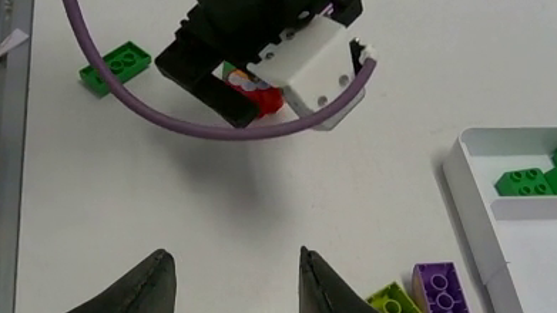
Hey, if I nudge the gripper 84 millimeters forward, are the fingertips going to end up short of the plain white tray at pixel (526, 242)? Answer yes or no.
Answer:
yes
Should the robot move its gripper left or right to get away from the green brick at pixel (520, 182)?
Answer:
left
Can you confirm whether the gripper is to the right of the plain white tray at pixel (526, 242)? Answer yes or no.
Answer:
no
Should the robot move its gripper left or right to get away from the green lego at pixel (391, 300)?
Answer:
left
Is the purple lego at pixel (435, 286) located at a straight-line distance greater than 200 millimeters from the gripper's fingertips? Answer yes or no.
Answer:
yes
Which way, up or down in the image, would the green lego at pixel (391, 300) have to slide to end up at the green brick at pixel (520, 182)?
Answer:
up
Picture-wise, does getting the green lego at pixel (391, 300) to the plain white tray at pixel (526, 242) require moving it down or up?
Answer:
up
